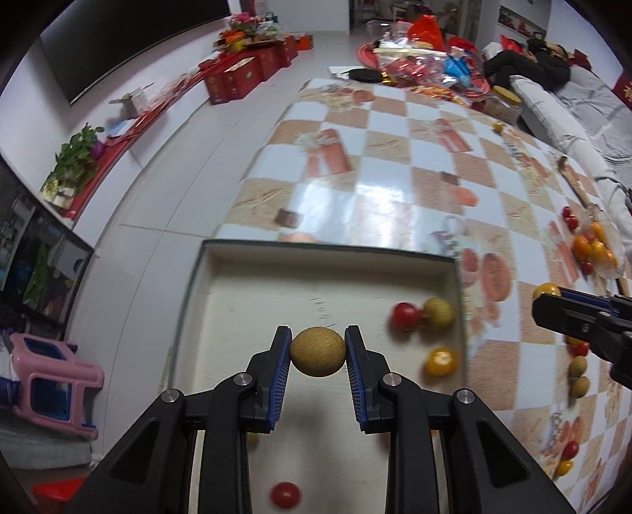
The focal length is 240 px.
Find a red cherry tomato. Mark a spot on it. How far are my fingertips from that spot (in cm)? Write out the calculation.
Where the fingertips would meet: pixel (318, 333), depth ≈ 13.1 cm
Red cherry tomato: pixel (405, 316), depth ≈ 16.9 cm
Ahead = object depth - fingertip depth = 16.9 - 13.1 = 3.8 cm
Right of the fingertips ≈ 6.4 cm
Down from the fingertips ≈ -0.1 cm
Straight-line distance = √(ahead² + right² + down²) = √(3.8² + 6.4² + (-0.1)²) = 7.4 cm
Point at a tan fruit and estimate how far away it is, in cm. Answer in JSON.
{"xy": [437, 312], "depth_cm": 16.5}
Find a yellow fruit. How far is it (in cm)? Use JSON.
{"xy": [441, 361], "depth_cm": 15.3}
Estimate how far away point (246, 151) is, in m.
1.16
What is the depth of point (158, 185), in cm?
110.2
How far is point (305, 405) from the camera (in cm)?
16.0
